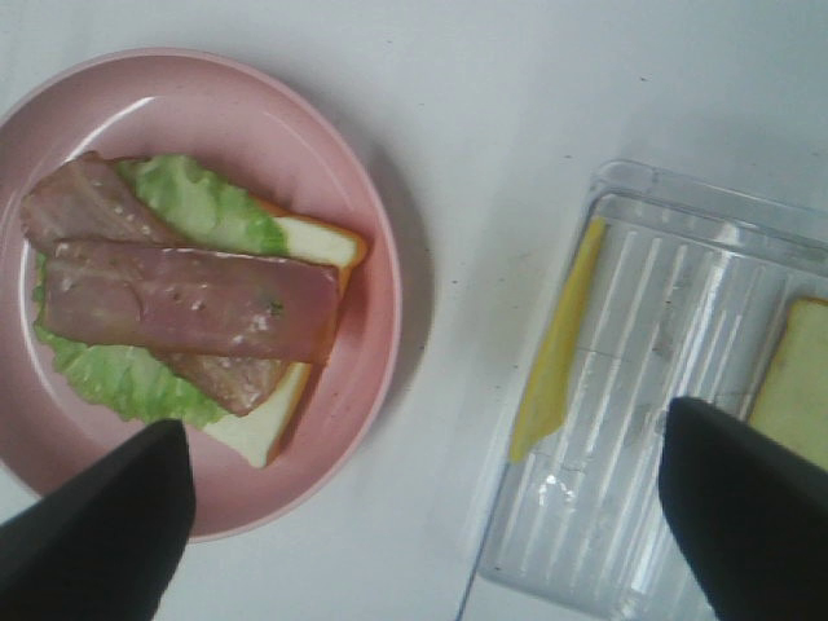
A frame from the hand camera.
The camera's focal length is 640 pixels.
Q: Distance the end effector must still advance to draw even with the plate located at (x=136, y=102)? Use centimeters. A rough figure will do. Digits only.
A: 20
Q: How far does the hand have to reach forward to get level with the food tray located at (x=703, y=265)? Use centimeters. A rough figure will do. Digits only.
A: 16
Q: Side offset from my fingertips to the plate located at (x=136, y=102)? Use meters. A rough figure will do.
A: left by 0.12
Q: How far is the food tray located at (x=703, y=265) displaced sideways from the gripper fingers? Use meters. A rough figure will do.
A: right by 0.13
